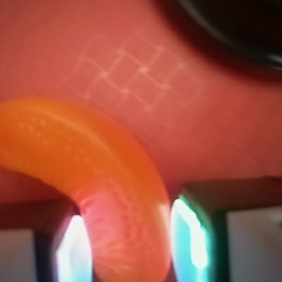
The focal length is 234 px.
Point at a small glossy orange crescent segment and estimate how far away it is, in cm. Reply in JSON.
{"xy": [91, 194], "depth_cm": 6.6}
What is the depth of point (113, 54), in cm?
7.6
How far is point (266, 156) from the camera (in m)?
0.08
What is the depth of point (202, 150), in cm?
7.8
